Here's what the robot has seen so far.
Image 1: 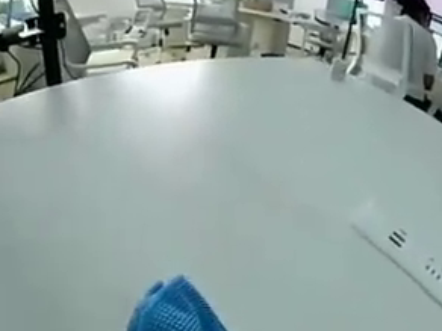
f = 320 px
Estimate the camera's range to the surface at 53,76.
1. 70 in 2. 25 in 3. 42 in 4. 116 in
2.
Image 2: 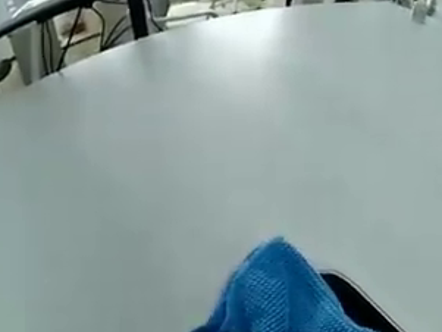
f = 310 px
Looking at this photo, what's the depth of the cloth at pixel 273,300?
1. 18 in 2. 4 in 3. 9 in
2.
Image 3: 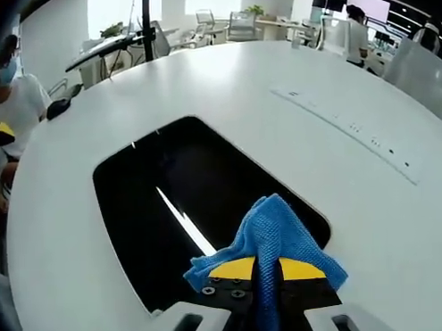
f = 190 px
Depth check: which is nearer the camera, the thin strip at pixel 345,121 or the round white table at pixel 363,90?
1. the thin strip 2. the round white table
1.
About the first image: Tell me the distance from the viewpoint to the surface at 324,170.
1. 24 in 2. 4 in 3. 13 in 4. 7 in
3.
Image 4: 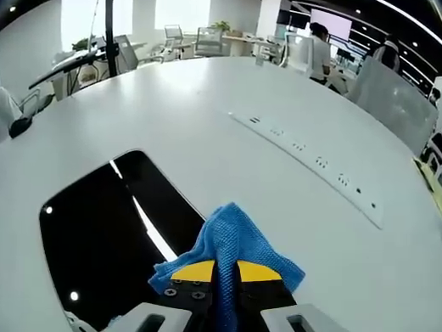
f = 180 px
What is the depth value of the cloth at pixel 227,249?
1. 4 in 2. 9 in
1.
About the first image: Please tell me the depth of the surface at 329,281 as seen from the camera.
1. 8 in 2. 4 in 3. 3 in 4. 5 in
1.
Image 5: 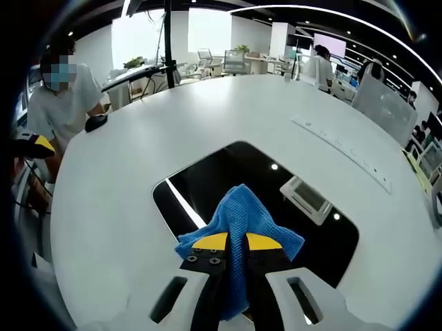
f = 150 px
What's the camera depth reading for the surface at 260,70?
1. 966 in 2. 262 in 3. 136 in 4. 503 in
3.
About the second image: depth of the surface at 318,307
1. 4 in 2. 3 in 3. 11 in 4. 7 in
1.
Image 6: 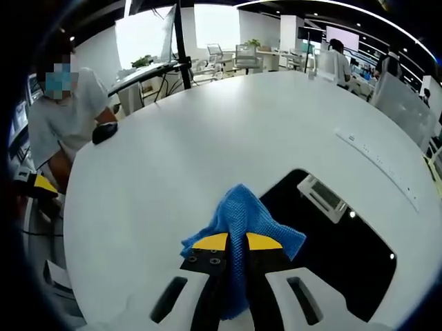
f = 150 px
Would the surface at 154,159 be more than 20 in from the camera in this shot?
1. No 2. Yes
1.
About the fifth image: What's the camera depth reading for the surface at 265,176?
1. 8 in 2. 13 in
1.
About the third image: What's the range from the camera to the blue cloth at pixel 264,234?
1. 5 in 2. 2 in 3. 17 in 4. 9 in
1.
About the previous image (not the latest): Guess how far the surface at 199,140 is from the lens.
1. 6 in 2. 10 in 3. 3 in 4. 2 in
2.
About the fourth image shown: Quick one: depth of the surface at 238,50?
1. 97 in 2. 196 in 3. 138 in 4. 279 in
3.
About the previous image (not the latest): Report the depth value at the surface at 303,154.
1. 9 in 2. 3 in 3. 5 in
1.
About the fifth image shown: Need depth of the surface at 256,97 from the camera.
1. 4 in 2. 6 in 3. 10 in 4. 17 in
4.
